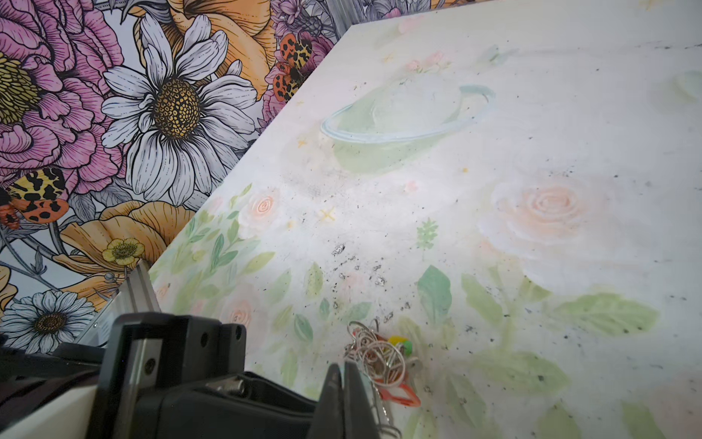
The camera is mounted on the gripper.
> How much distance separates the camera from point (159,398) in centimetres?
About 8.5 centimeters.
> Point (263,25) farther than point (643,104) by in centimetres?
About 30.8 centimeters.
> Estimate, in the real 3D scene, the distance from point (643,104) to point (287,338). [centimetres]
About 41.2 centimeters.
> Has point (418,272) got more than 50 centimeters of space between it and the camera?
No.
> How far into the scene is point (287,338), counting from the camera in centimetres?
About 28.1 centimeters.
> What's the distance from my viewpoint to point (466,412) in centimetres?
About 18.6 centimeters.
